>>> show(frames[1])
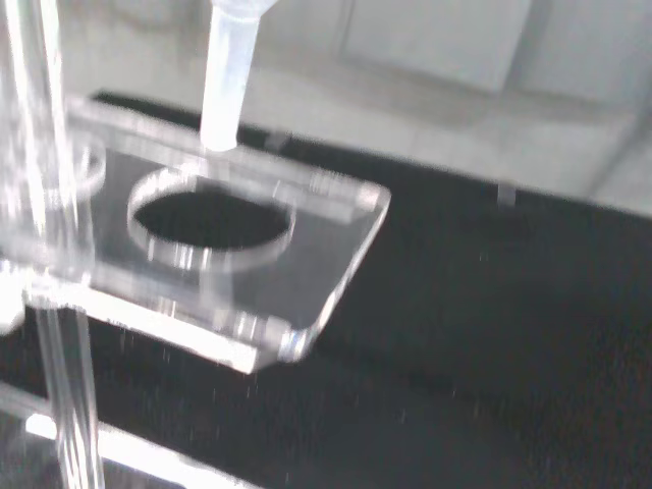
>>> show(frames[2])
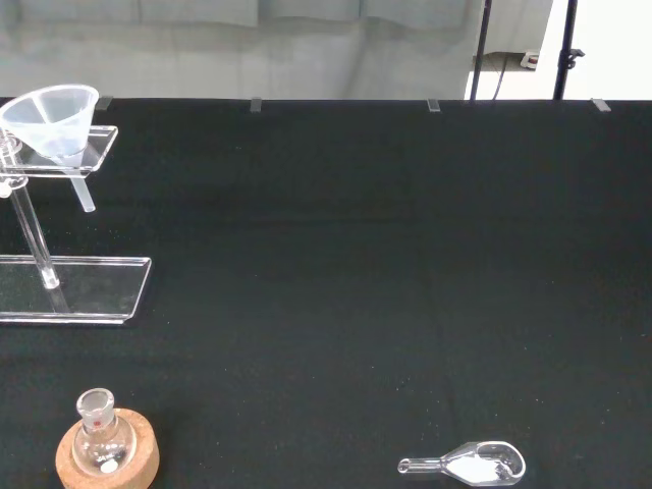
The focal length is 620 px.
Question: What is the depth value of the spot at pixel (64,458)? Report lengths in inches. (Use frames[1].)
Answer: 10.7 inches

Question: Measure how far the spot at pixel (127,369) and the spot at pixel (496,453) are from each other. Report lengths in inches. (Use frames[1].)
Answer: 8.6 inches

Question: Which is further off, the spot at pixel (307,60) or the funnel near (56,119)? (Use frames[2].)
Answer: the spot at pixel (307,60)

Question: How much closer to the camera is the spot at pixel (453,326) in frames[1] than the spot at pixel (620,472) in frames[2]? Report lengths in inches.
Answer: 4.0 inches

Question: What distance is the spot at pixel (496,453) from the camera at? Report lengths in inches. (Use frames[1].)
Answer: 13.9 inches

